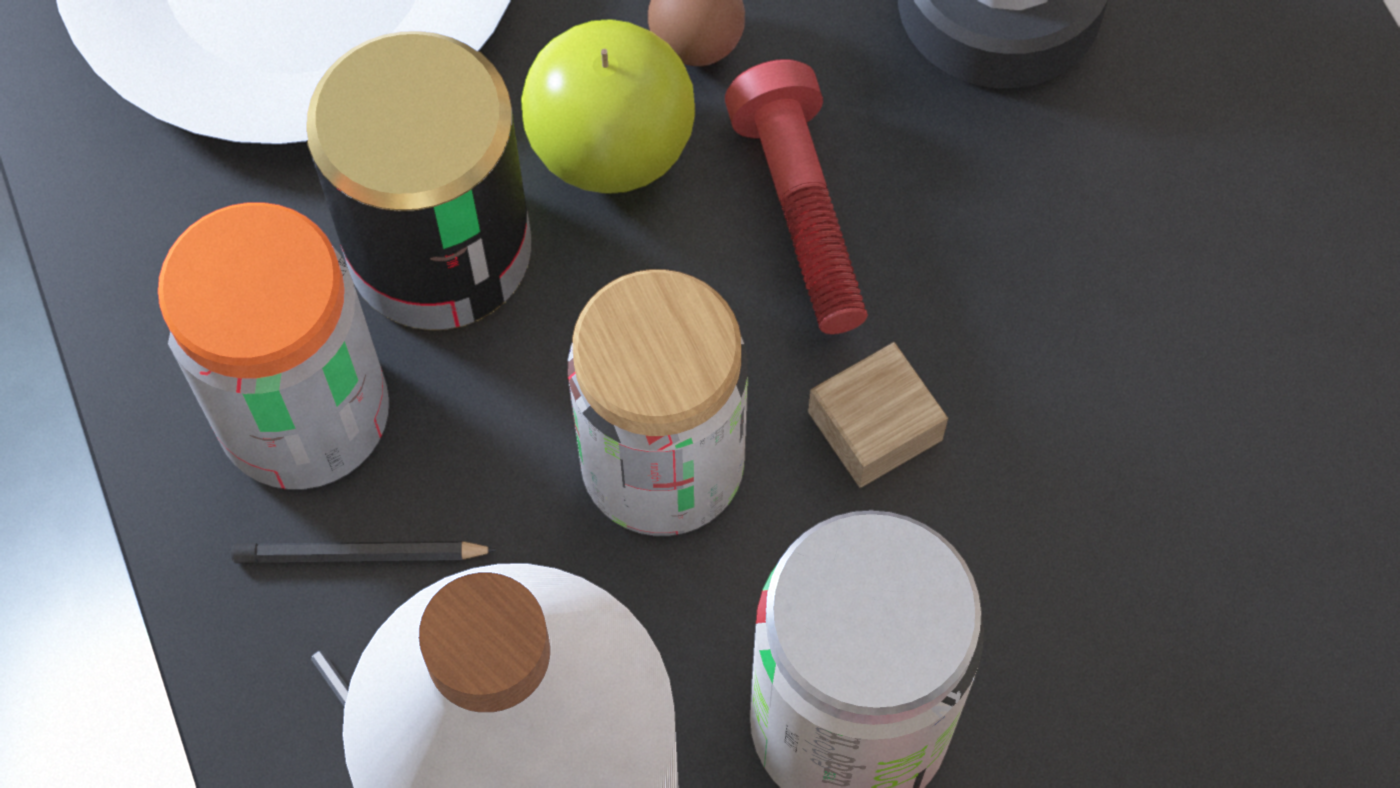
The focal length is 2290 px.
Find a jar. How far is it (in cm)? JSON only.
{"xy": [659, 401], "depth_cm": 77.6}
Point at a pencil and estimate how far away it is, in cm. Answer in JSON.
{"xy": [355, 551], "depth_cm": 86.7}
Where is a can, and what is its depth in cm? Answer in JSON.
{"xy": [422, 177], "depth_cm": 81.3}
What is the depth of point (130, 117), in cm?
94.9
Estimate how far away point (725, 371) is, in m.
0.780
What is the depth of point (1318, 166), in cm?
93.9
